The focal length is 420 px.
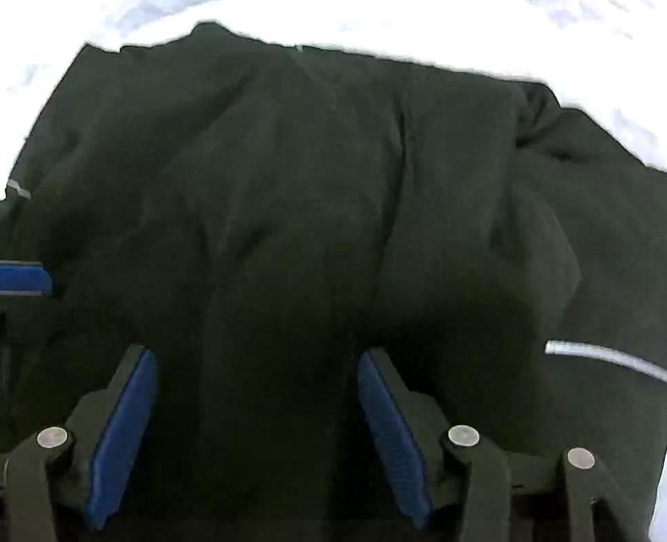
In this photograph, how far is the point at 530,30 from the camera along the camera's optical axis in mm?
340

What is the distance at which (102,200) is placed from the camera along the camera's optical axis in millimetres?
190

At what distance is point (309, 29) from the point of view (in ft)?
1.134

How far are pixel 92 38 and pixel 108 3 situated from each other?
7.5 cm

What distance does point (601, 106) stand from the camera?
0.989 feet

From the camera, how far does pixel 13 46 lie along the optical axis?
0.399 meters

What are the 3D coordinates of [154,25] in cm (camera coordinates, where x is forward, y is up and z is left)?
(37.3, 26.8, 18.5)

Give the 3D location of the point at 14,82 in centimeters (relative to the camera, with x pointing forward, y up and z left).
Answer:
(35.9, 22.5, 37.1)

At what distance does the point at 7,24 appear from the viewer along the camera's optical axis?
0.435 meters

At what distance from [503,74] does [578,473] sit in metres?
0.336

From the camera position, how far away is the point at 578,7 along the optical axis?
0.358 m

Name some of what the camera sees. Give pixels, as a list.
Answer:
- black jacket (329, 202)
- sleeve (610, 360)

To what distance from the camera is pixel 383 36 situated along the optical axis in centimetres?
33.9

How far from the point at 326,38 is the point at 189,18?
158 mm
